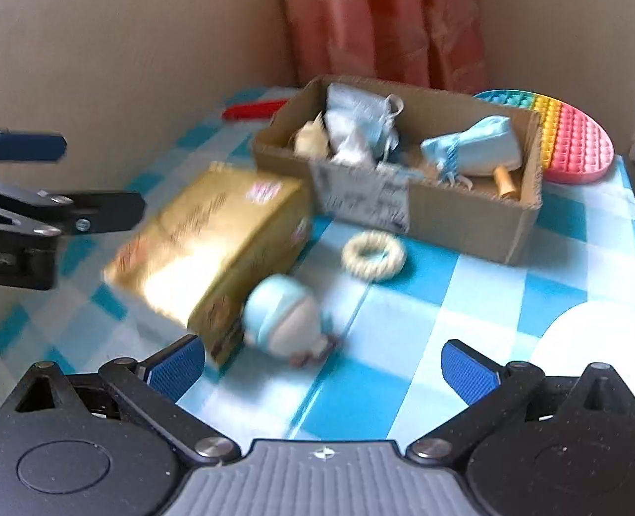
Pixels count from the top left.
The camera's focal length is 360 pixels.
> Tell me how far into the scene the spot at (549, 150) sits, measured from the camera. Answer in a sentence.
In this image, the depth of the spot at (549, 150) is roughly 33.0 centimetres.
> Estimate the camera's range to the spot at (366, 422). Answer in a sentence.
In this image, the depth of the spot at (366, 422) is roughly 19.9 centimetres.
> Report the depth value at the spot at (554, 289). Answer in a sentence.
Seen from the camera, the spot at (554, 289) lies at a depth of 23.6 centimetres.
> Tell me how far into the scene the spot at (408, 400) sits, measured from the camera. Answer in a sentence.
The camera is separated from the spot at (408, 400) by 20.4 centimetres.
